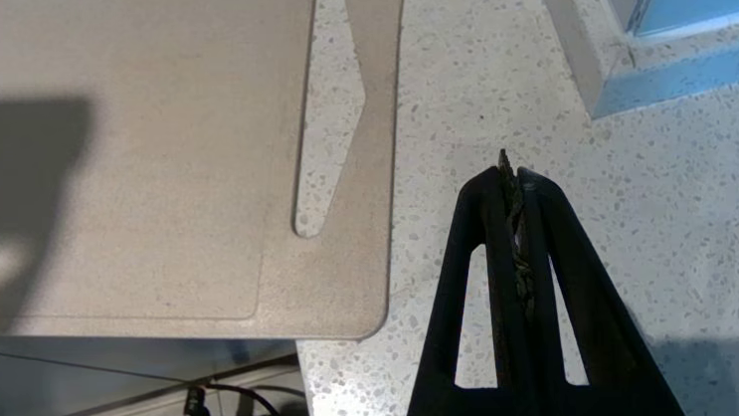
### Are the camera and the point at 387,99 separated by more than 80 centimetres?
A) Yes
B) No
B

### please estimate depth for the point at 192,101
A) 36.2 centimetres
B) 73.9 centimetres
A

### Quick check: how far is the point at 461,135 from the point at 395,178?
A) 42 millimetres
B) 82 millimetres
A

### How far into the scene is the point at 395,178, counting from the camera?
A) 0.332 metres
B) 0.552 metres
A

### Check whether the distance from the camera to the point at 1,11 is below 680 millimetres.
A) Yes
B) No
A

